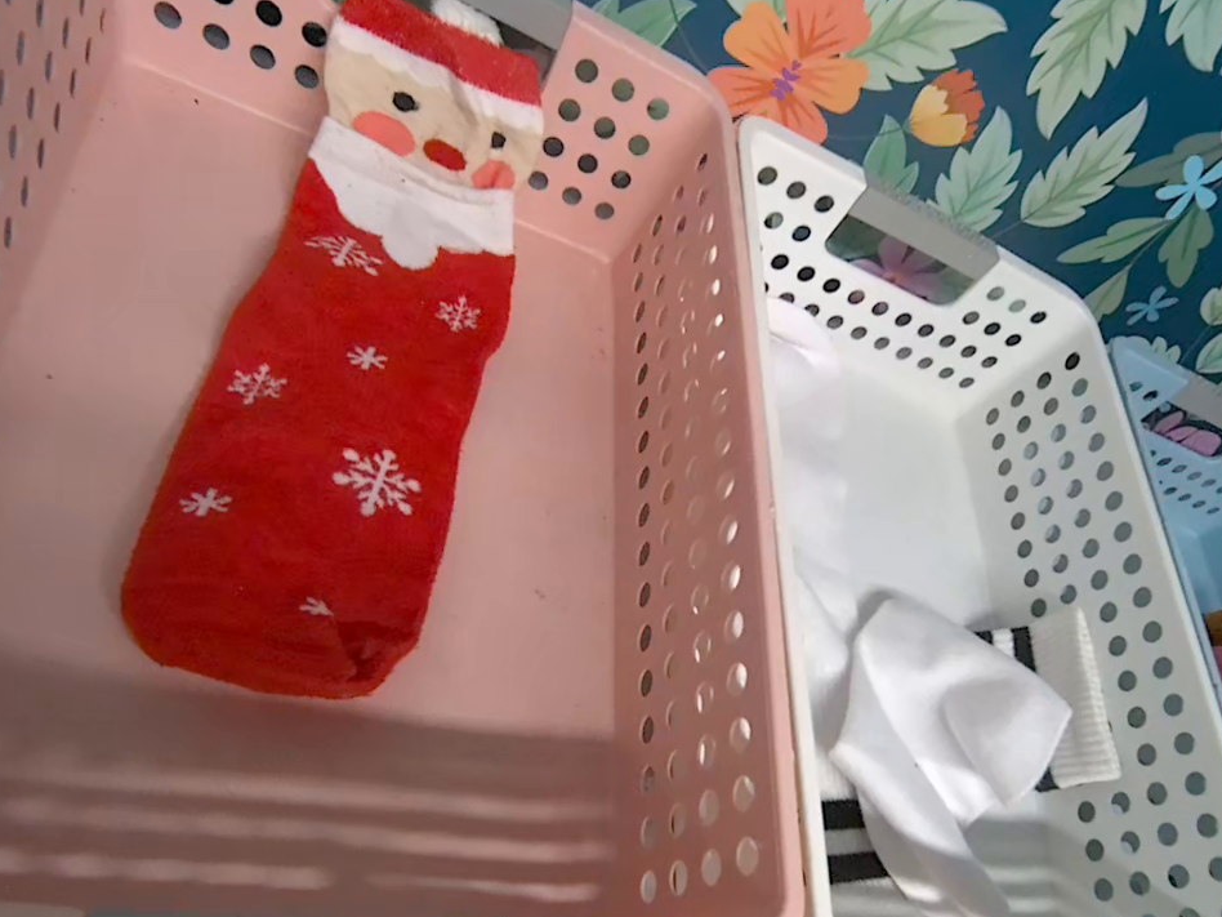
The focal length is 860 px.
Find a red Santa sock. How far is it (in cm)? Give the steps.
Position in the image: (337, 405)
Opposite edges: (249, 688), (447, 7)
Span in pixels = √((447 − 249)² + (688 − 7)²) = 709 px
Actual span ≈ 21.9 cm
Distance = focal length × actual span ÷ span in pixels = 860 × 21.9 ÷ 709 = 26.6 cm
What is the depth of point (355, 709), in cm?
25.1
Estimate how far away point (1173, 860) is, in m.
0.336
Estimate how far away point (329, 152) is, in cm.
30.1
